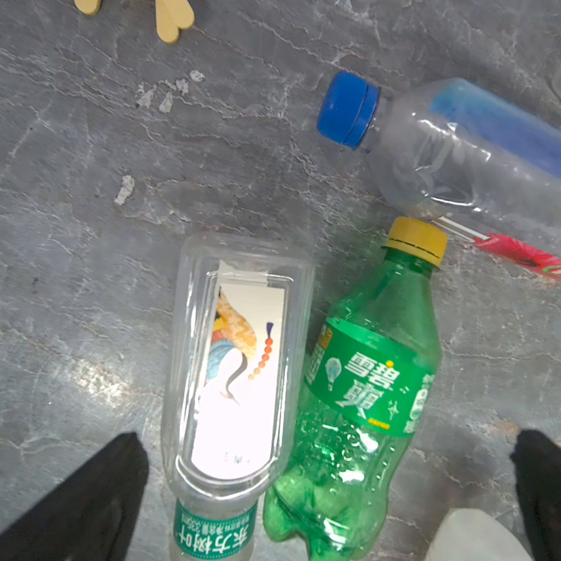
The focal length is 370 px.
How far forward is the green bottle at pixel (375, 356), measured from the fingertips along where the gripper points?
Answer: Around 6.9 cm forward.
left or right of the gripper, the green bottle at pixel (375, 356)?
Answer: Hmm, right.
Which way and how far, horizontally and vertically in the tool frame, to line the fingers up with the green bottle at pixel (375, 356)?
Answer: You'd move 2.7 cm right and 3.1 cm down.
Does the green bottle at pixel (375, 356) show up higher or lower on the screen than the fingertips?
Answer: In the image, the green bottle at pixel (375, 356) appears higher than the fingertips.
